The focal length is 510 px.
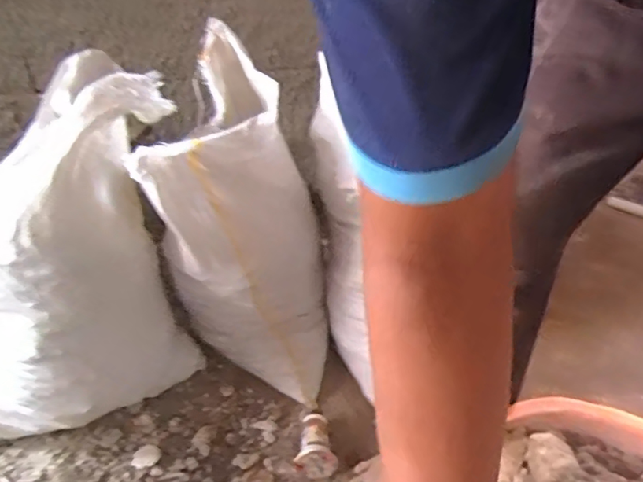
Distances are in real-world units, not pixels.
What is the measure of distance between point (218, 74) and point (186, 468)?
0.610 meters

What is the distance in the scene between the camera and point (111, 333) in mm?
736

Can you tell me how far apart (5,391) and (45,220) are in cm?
27.6

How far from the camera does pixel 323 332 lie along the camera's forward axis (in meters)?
0.949

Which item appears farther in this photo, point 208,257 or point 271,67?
point 271,67

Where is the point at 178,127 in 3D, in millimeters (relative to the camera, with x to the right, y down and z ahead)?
(-342, -270, 1203)

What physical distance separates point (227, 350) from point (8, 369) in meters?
0.356

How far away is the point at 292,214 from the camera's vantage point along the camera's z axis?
78.1 centimetres

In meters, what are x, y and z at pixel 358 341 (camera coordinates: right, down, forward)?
(0.061, 0.169, 0.871)

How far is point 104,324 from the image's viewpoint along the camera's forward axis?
0.721m

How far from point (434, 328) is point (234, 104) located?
622mm

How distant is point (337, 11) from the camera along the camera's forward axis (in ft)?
0.746

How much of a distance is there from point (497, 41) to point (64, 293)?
63.6 centimetres

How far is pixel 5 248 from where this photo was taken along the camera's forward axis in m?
0.644

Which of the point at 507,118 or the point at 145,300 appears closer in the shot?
the point at 507,118

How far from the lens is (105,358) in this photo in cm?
73.2

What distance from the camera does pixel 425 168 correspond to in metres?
0.246

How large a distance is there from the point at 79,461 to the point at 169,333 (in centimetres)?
23.2

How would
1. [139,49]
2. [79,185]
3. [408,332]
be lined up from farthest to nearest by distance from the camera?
[139,49], [79,185], [408,332]

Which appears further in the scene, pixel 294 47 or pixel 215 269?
pixel 294 47

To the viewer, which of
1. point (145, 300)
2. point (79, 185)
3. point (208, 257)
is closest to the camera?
point (79, 185)

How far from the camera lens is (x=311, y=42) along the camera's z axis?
1.127 metres

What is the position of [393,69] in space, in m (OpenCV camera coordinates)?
(0.032, -0.076, 0.231)
